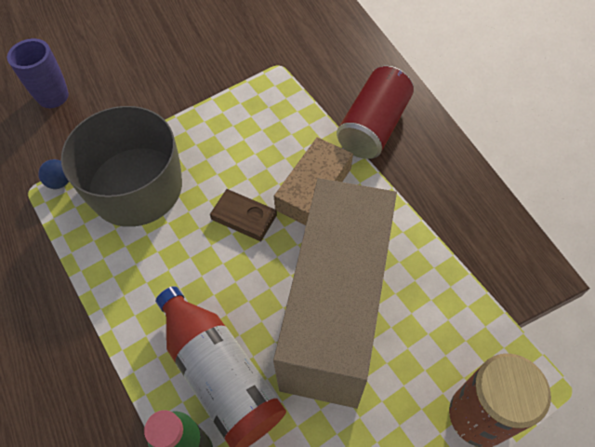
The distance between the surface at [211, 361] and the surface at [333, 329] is 13.6 centimeters.
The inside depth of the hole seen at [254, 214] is 0.4 centimeters.
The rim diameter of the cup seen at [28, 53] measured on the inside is 4.8 centimeters.
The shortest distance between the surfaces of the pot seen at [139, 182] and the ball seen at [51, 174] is 2.1 centimeters.
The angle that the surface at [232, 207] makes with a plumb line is 90°.
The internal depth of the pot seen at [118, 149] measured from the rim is 7.9 centimeters.
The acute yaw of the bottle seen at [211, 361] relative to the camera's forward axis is 35°.
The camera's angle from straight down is 30°.
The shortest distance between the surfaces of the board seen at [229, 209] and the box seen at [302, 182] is 0.5 centimeters.
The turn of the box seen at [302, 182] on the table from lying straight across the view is 59°.
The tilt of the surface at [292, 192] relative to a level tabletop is 0°.
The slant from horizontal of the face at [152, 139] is 84°.
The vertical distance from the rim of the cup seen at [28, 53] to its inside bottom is 8.0 centimeters.
